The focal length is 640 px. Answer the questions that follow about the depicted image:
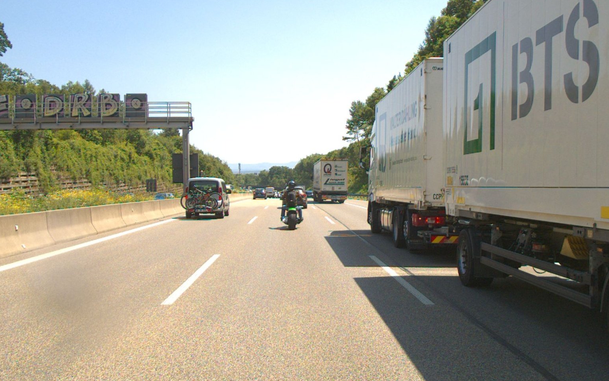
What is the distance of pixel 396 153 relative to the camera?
1643cm

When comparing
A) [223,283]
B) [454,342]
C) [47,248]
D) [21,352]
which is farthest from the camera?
[47,248]

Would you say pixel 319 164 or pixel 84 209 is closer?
pixel 84 209

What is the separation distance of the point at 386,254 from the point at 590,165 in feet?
28.8

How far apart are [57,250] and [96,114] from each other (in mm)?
31392

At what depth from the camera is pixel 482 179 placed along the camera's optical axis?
30.2 feet

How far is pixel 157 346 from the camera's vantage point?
240 inches

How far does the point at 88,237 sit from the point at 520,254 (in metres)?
13.8

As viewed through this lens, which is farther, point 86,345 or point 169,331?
point 169,331

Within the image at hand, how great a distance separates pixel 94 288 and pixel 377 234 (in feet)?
40.0

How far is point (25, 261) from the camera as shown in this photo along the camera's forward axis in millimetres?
12685

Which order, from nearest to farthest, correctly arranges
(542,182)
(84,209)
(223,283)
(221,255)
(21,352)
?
(21,352), (542,182), (223,283), (221,255), (84,209)

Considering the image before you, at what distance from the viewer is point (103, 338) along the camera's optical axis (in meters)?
6.32

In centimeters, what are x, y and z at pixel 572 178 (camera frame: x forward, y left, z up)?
(633, -265, 12)

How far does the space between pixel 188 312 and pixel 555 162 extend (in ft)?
14.7

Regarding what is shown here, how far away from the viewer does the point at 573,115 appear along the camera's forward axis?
6276mm

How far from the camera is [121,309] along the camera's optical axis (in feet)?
25.5

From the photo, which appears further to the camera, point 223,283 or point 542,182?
point 223,283

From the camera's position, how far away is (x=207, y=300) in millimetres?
8491

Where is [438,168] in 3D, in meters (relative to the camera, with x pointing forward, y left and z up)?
(12.35, -2.59, 0.40)

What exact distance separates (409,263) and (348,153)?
4669 centimetres

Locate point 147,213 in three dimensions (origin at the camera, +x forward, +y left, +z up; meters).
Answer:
(27.04, 6.67, -0.93)

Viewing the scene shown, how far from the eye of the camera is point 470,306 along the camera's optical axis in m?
8.19
